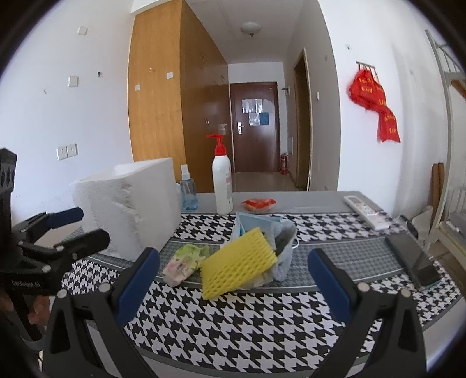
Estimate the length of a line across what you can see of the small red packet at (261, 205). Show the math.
Actual size ≈ 8.2 cm
Edges: (243, 205), (274, 205)
Size in the image = 274 − 243 = 31 px
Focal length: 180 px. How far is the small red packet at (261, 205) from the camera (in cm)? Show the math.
Depth = focal length × actual size / size in the image = 180 × 8.2 / 31 = 47.6 cm
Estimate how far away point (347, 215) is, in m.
0.392
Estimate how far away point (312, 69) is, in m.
1.433
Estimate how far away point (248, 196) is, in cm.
56.0
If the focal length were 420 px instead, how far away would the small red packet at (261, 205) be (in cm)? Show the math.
Depth = focal length × actual size / size in the image = 420 × 8.2 / 31 = 111.1 cm
